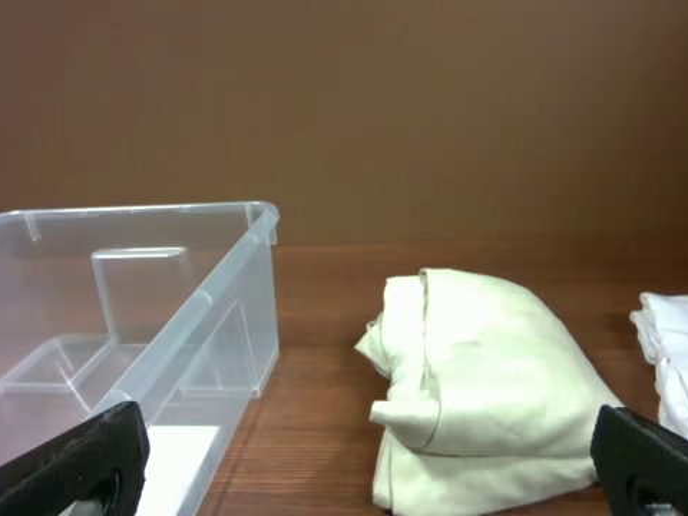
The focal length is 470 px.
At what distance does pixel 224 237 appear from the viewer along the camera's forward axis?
0.428 metres

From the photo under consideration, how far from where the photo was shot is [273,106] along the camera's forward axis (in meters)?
0.568

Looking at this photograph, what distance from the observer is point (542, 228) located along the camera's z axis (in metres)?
0.597

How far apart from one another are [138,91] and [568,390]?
566 mm

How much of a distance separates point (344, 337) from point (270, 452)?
0.140m

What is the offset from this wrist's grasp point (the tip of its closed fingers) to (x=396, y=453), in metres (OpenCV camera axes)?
(0.025, 0.084, 0.184)

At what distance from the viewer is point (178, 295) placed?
451 millimetres

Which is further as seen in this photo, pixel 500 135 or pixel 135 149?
pixel 135 149

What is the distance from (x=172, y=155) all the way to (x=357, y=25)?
0.283 m

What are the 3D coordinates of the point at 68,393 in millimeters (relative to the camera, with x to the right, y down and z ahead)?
(-231, 114, 410)

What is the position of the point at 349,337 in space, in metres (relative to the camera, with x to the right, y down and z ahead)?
(0.006, 0.075, 0.442)

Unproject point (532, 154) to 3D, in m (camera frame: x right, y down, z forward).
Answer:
(0.233, -0.128, 0.554)

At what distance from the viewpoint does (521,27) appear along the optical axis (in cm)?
49.3

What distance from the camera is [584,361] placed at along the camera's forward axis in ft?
0.963

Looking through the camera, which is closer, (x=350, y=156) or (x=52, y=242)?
(x=52, y=242)

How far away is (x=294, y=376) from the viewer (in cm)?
39.8

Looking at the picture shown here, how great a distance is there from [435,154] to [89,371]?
1.418 feet

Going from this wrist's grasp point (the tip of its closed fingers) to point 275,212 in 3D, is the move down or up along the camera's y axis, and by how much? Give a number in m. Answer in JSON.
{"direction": "up", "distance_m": 0.071}

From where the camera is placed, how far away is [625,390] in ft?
1.102

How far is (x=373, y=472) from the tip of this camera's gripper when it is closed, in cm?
23.2

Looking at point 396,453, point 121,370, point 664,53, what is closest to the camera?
point 396,453

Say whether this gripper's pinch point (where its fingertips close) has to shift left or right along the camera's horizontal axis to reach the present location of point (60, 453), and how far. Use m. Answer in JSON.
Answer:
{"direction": "left", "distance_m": 0.050}

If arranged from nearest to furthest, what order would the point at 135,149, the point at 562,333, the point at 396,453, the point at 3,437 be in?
the point at 396,453 → the point at 562,333 → the point at 3,437 → the point at 135,149

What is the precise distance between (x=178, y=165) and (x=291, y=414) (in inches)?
15.43

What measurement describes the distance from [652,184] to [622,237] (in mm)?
75

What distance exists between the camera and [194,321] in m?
0.246

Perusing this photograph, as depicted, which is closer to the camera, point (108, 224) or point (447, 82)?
point (108, 224)
